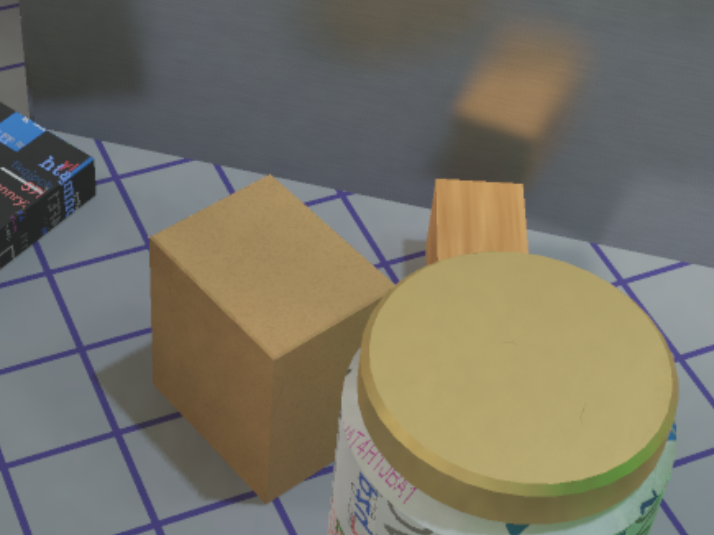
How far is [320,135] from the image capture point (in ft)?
2.044

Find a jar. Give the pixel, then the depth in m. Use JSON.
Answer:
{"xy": [496, 458], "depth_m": 0.369}

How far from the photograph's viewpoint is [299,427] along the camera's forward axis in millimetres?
518

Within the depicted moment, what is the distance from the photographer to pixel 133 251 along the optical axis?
2.002 feet

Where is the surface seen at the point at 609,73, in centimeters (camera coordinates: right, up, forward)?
(8.8, 6.8, 57.2)

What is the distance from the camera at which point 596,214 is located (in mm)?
620

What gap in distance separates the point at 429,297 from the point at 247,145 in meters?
0.248

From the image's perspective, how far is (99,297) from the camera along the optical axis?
0.593 m

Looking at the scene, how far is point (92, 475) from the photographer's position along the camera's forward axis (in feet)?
1.767

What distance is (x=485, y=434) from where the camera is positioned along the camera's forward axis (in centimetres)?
37.3

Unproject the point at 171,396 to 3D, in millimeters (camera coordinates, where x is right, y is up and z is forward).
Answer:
(-64, -44, 558)

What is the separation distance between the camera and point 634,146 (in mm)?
593
